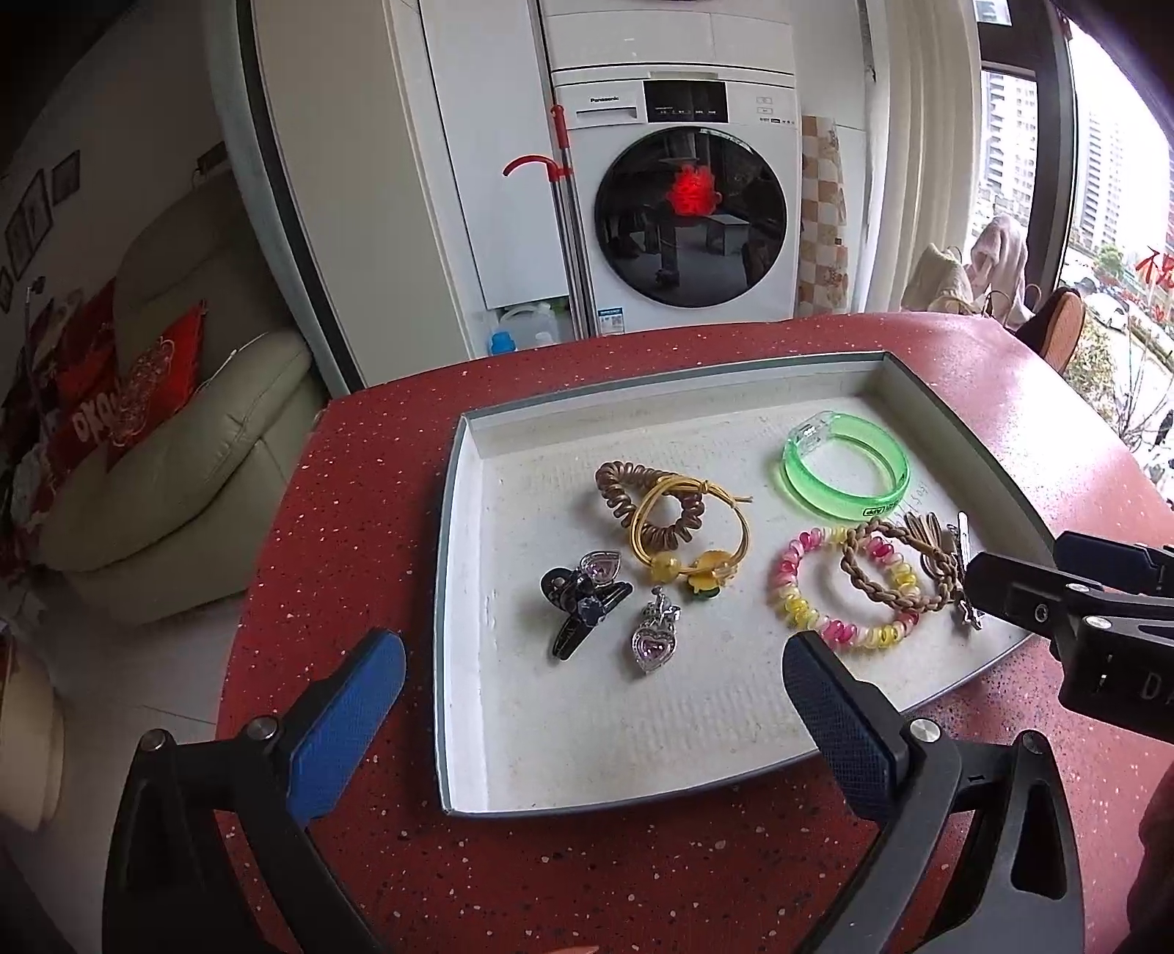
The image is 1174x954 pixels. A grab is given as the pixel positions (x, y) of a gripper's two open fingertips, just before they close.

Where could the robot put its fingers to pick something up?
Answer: [[608, 541], [768, 547]]

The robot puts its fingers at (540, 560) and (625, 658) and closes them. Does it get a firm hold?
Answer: Yes

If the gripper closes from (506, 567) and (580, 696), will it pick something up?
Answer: No

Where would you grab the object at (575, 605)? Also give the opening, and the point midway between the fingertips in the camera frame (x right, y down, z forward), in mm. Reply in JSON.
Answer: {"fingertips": [[543, 547], [625, 669]], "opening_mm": 75, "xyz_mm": [-5, 44, 194]}

